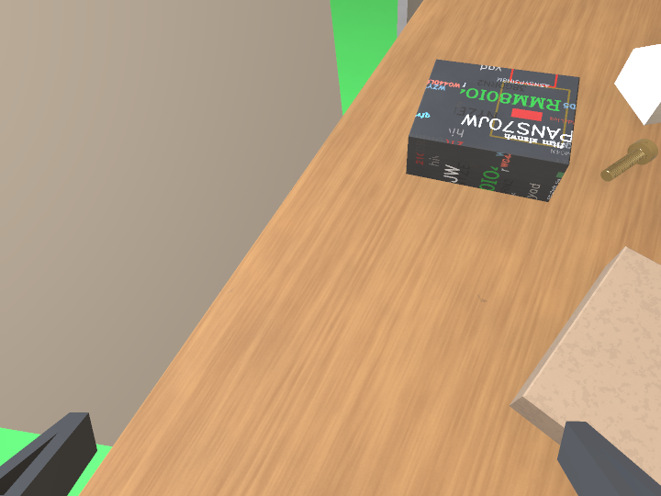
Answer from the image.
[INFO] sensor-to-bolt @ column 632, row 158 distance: 262 mm
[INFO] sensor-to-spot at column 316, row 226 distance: 277 mm
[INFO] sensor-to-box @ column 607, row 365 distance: 191 mm
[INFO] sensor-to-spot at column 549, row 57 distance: 332 mm
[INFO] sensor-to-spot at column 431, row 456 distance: 203 mm
